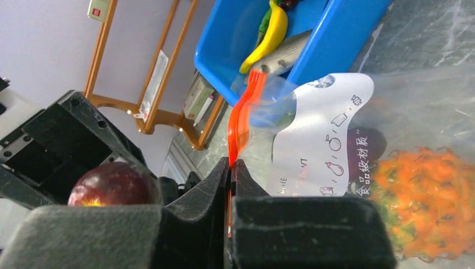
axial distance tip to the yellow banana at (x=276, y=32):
38 centimetres
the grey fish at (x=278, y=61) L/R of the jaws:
right
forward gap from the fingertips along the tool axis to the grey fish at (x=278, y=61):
30 centimetres
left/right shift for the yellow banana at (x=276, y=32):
right: 7 centimetres
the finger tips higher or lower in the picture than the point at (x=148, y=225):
higher
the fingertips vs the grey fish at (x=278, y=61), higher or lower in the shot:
lower
